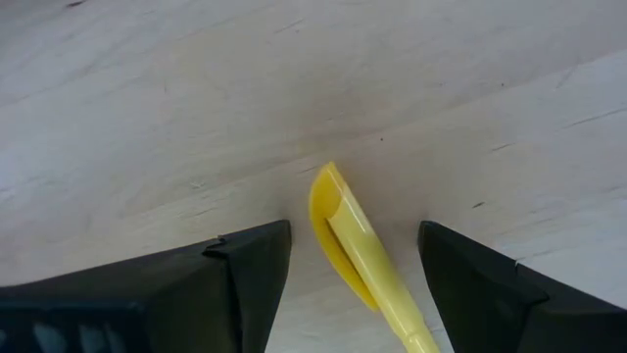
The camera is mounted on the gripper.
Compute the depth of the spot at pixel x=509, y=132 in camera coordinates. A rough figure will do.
0.09 m.

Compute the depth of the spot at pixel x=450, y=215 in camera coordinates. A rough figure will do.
0.09 m.

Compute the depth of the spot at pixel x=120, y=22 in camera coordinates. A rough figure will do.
0.08 m.

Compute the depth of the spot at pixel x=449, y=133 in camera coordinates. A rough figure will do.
0.09 m.

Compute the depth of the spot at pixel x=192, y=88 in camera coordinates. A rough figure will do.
0.08 m.

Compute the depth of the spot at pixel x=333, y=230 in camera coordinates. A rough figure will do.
0.09 m.

